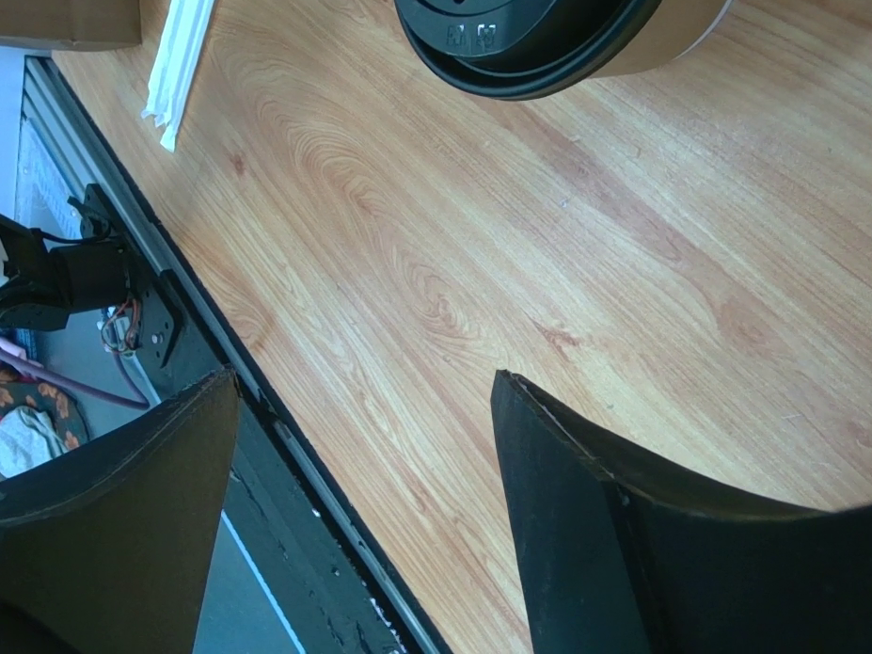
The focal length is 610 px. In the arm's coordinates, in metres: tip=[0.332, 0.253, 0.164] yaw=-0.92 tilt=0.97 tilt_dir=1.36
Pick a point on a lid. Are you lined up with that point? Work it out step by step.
Lid: pixel (512, 36)
Spot straight below the gripper: (613, 298)
Offset right in the picture: about 0.014 m, after correcting for the viewing angle (in raw pixels, the point is left of the landing spot)
Offset up in the picture: about 0.084 m
Picture right, in the arm's axes = (cos(yaw), sin(yaw)) = (cos(-0.92), sin(-0.92)) = (0.606, -0.796)
Picture up, in the arm's axes = (-sin(yaw), cos(yaw)) = (0.796, 0.606)
Move = offset right * picture right + offset up * picture up = 0.014 * (0.606, -0.796) + 0.084 * (0.796, 0.606) = (0.075, 0.040) m
Target = tip + move = (0.332, 0.253) + (0.075, 0.040) = (0.407, 0.293) m
Length of the move = sqrt(0.075^2 + 0.040^2) = 0.085 m
Lined up (within 0.02 m)? 0.085 >= 0.02, so no
